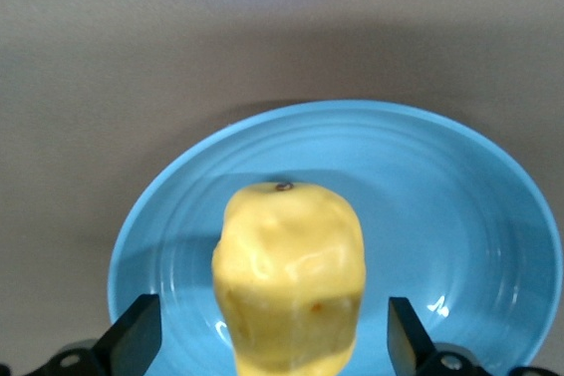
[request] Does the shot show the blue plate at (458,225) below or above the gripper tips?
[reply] Above
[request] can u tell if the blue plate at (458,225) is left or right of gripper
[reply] Right
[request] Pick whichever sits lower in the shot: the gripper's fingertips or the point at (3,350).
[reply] The point at (3,350)
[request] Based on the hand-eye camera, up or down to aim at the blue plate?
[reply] Up
